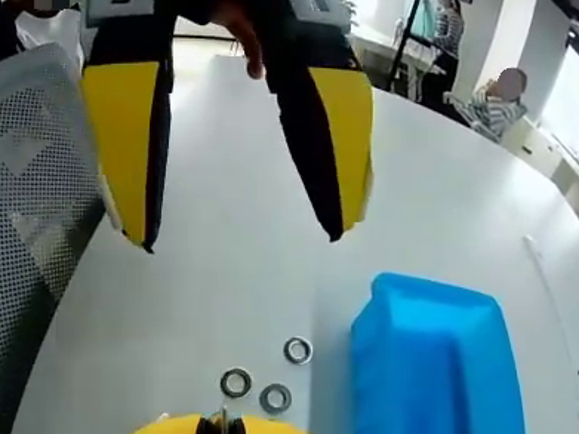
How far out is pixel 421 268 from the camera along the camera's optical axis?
283 mm

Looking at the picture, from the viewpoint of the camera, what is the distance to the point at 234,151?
347mm

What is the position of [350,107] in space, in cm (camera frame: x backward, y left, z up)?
(-8.6, -1.8, 3.2)

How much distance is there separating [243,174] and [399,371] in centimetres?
23.2

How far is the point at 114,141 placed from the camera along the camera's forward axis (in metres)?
0.062

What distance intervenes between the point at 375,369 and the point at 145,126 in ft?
0.543

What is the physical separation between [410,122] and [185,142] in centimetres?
47.3

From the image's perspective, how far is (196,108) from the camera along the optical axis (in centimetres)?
41.7

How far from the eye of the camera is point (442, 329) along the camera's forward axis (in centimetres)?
22.0

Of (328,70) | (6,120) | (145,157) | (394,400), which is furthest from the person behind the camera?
(6,120)

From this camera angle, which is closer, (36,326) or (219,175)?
(36,326)

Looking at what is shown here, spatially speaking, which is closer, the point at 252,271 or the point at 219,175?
the point at 252,271

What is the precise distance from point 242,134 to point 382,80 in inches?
102.21

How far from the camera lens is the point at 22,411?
106 mm

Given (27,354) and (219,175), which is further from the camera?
(219,175)

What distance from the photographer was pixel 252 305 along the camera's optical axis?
20.8 cm

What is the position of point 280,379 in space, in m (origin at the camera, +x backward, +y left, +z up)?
(-0.173, 0.002, -0.099)

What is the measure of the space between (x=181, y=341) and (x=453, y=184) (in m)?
0.448

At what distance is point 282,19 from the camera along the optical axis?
0.095 m

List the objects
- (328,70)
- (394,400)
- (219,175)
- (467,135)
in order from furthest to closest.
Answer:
(467,135), (219,175), (394,400), (328,70)

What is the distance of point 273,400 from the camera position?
6.40 inches

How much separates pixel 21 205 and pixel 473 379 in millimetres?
379

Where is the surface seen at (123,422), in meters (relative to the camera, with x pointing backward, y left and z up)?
(-0.127, 0.088, -0.113)
